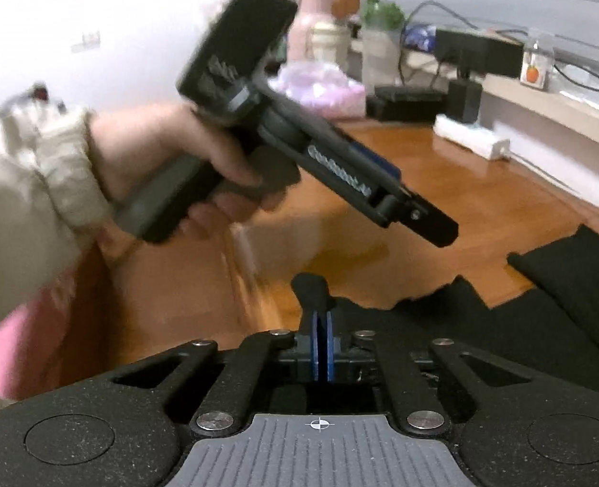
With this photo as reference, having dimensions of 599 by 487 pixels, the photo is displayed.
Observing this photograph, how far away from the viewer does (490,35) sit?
404 millimetres

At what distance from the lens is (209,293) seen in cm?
108.3

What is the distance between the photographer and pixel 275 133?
6.47 inches

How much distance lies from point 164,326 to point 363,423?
1010mm

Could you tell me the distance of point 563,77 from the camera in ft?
1.17

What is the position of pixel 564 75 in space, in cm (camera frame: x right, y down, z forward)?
(35.4, -22.7, 34.7)

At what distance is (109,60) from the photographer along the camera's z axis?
125.3 centimetres

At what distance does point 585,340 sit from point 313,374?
0.21m

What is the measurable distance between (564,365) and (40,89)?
185.8 centimetres

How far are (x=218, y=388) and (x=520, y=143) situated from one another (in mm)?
519

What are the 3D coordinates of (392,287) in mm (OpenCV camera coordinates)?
(64, 30, 240)

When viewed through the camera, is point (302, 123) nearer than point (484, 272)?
Yes

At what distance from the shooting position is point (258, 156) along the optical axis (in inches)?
7.96

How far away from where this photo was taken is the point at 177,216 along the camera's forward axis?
21.9 centimetres

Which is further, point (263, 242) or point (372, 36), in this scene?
point (372, 36)

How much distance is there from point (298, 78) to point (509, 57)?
0.32m

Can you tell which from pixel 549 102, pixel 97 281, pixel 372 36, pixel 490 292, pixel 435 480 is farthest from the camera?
pixel 97 281

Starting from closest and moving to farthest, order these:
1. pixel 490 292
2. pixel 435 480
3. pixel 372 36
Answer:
pixel 435 480, pixel 490 292, pixel 372 36

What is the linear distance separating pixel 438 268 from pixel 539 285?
0.276ft

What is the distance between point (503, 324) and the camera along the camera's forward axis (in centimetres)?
20.1

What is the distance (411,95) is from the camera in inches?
19.78

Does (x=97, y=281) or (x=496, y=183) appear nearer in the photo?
(x=496, y=183)

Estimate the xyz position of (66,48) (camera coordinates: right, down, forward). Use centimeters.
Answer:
(-103.8, -83.9, 115.6)
